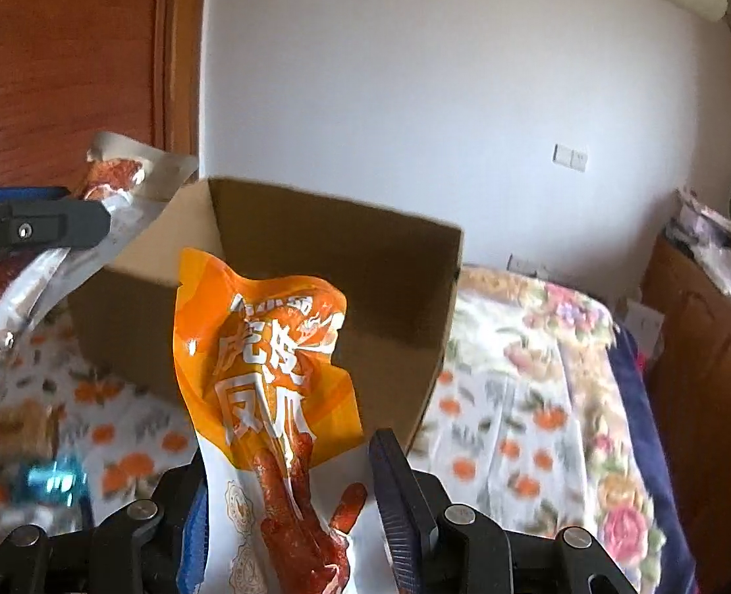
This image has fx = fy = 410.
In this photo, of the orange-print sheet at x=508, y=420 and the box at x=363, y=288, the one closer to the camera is the orange-print sheet.
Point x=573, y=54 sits 146.3 cm from the camera.
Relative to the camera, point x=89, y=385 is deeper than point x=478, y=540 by 22.5 cm.
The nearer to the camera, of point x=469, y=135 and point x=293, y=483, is point x=293, y=483.
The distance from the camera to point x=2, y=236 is 8.6 cm.
